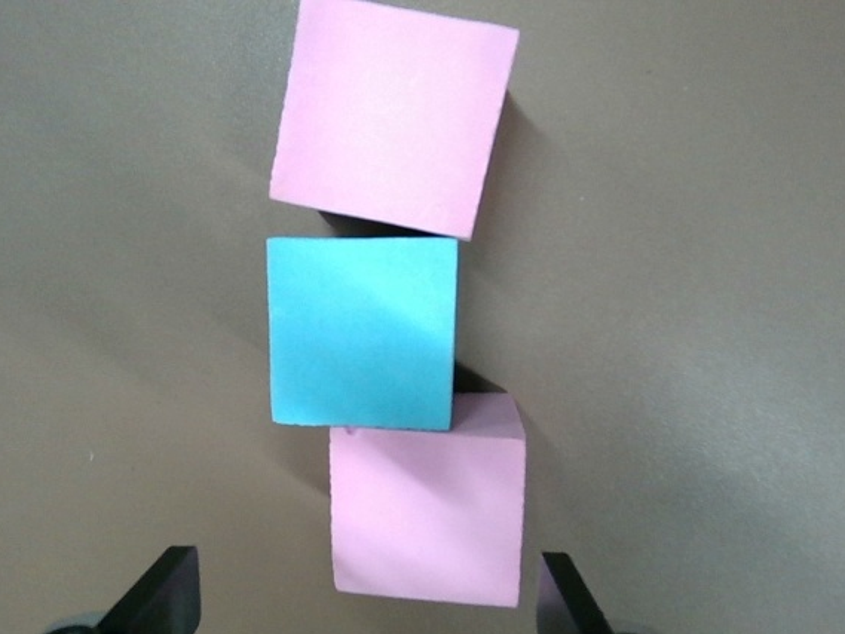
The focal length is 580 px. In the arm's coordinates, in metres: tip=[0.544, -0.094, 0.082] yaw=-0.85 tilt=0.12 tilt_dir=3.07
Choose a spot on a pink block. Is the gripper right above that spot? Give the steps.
Pink block: at (428, 499)
Spot straight below the gripper: (382, 533)
Offset right in the picture: about 0.015 m
Offset up in the picture: about 0.012 m
Picture right, in the arm's axes = (cos(yaw), sin(yaw)) = (cos(-0.85), sin(-0.85)) = (0.660, -0.751)
Picture up, in the arm's axes = (-sin(yaw), cos(yaw)) = (0.751, 0.660)
Move = offset right * picture right + offset up * picture up = 0.015 * (0.660, -0.751) + 0.012 * (0.751, 0.660) = (0.019, -0.003) m
Goal = tip + move = (0.544, -0.094) + (0.019, -0.003) = (0.563, -0.097) m
Distance to move = sqrt(0.019^2 + (-0.003)^2) = 0.019 m
Lined up (within 0.02 m)? 0.019 < 0.02, so yes
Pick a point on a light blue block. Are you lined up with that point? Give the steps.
Light blue block: at (363, 331)
Spot straight below the gripper: (382, 533)
Offset right in the picture: about -0.004 m
Offset up in the picture: about 0.068 m
Picture right, in the arm's axes = (cos(yaw), sin(yaw)) = (cos(-0.85), sin(-0.85)) = (0.660, -0.751)
Picture up, in the arm's axes = (-sin(yaw), cos(yaw)) = (0.751, 0.660)
Move = offset right * picture right + offset up * picture up = -0.004 * (0.660, -0.751) + 0.068 * (0.751, 0.660) = (0.048, 0.048) m
Goal = tip + move = (0.544, -0.094) + (0.048, 0.048) = (0.592, -0.046) m
Distance to move = sqrt(0.048^2 + 0.048^2) = 0.068 m
Lined up (within 0.02 m)? 0.068 >= 0.02, so no
